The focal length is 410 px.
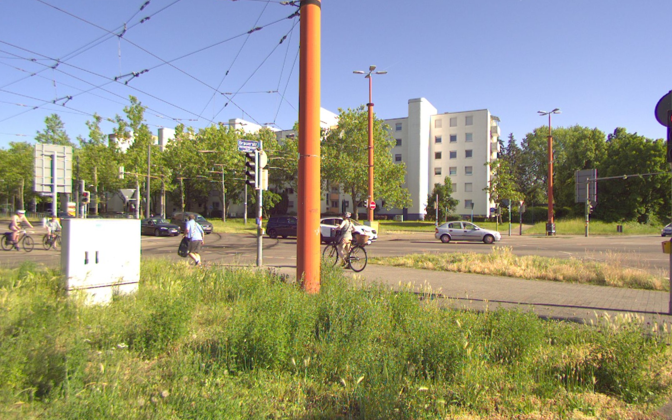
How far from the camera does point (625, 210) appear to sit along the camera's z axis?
198 ft

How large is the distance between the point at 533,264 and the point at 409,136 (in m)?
62.2

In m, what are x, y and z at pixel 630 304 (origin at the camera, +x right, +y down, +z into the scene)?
(5.03, 1.55, 7.05)

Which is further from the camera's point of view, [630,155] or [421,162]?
[421,162]

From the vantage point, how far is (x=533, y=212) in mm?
65109

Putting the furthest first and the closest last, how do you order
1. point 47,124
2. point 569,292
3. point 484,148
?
point 484,148 > point 47,124 > point 569,292

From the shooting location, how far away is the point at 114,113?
146ft

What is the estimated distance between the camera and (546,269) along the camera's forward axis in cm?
1065

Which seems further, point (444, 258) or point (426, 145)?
point (426, 145)

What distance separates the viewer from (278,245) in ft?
69.7

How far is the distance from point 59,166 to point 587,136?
83423 mm

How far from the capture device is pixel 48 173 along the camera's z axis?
29.1m

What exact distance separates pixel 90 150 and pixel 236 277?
52100mm

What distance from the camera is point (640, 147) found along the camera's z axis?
195 ft

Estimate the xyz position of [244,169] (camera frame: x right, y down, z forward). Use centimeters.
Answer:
(-281, -119, 1256)

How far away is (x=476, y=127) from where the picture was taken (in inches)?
2770

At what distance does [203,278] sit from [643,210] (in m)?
70.5

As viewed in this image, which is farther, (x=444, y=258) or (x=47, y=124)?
(x=47, y=124)

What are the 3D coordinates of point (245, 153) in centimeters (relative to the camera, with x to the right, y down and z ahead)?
(-282, -167, 1264)

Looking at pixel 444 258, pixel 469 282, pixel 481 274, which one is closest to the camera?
pixel 469 282

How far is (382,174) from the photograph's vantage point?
59.7 meters

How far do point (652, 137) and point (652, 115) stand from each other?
210 ft

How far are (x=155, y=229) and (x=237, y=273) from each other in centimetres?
2670
